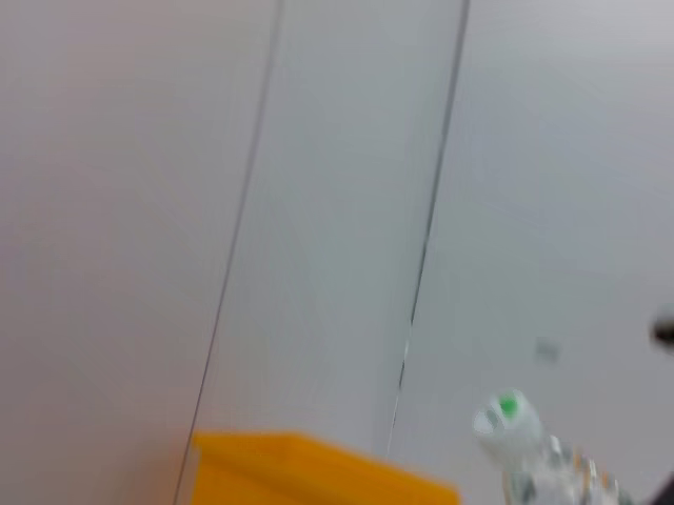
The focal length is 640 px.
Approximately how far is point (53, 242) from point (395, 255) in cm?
52.3

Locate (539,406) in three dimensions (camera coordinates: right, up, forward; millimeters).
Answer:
(276, -200, 850)

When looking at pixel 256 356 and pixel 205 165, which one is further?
pixel 256 356

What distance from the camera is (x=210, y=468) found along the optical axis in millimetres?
542

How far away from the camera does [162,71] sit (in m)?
0.551

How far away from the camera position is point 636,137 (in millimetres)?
862

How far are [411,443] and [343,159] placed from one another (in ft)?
1.404

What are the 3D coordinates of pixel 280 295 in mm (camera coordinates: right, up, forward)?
(-54, -44, 708)

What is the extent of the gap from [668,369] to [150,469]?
60.9 centimetres

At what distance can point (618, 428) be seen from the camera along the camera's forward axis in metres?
0.799

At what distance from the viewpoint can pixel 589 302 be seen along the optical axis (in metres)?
0.849

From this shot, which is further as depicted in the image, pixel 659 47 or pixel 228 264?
pixel 659 47

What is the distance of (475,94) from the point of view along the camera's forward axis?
997mm

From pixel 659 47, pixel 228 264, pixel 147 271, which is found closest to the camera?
pixel 147 271

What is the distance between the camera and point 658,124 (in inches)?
33.51

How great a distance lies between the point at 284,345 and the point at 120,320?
22.5cm

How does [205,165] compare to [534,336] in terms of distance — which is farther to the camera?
[534,336]

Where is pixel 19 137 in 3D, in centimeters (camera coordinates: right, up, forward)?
(-21.8, 8.3, 45.5)

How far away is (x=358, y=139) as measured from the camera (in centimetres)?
80.5

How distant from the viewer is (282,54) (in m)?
0.676

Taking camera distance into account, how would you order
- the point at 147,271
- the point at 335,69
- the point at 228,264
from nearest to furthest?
the point at 147,271 < the point at 228,264 < the point at 335,69

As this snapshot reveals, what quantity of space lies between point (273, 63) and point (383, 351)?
0.437m

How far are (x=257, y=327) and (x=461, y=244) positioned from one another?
39.8 cm
